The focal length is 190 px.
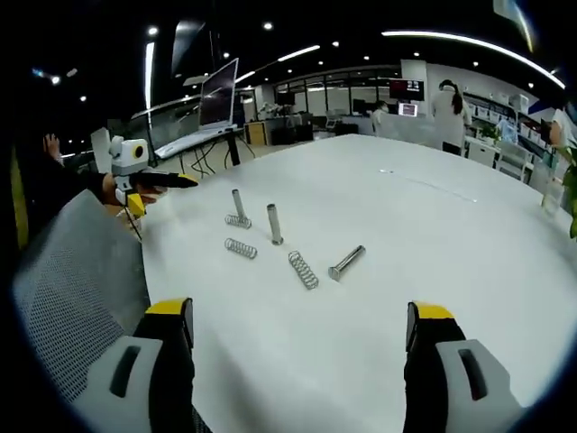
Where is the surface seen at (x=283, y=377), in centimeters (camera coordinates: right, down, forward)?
(-1.0, 12.9, 11.8)

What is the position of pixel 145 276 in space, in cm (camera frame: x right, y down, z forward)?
(-23.9, 8.9, 22.5)

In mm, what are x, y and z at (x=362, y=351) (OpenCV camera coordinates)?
(58, 113, 130)

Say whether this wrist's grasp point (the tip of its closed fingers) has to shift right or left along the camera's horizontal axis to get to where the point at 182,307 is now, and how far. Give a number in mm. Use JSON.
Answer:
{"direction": "left", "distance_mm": 63}

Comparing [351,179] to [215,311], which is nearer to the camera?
[215,311]

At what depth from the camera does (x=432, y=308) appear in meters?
0.073

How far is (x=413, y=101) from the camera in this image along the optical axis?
231.9 centimetres

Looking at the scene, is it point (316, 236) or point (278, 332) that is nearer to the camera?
point (278, 332)

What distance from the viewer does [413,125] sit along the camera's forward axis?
3.459 ft

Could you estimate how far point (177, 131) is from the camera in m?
4.361

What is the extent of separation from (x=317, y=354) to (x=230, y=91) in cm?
67.4

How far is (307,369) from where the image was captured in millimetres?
124

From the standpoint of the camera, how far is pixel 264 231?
298 mm

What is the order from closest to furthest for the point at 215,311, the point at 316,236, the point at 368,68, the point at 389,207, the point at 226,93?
the point at 215,311 → the point at 316,236 → the point at 389,207 → the point at 226,93 → the point at 368,68

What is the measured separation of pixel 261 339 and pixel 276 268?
95mm

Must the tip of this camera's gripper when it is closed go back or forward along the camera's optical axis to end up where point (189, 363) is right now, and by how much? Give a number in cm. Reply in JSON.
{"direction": "back", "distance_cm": 7.3}

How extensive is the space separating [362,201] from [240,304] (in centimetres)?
27.8

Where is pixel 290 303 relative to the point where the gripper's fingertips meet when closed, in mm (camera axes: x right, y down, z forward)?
(-9, 24, 59)

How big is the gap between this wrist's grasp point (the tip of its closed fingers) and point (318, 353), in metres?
0.056

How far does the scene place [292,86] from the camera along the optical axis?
16.551 feet

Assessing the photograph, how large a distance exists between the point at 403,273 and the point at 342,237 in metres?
0.101

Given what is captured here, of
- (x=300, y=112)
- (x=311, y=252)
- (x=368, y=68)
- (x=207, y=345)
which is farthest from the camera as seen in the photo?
(x=300, y=112)

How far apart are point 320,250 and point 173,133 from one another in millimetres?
6043

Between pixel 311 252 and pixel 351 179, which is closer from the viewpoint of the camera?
pixel 311 252

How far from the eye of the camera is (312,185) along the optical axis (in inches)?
17.17

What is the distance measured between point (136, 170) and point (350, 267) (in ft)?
1.288

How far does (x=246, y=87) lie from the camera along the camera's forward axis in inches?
193.79
